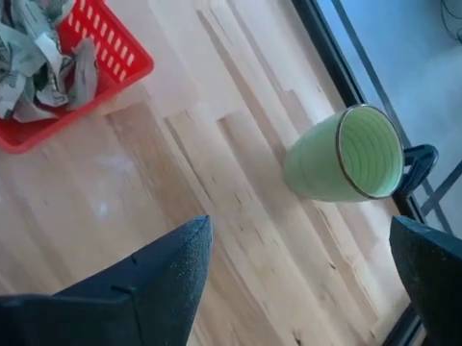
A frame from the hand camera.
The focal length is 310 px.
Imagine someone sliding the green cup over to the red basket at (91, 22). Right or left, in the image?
left
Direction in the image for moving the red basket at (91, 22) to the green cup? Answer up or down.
down
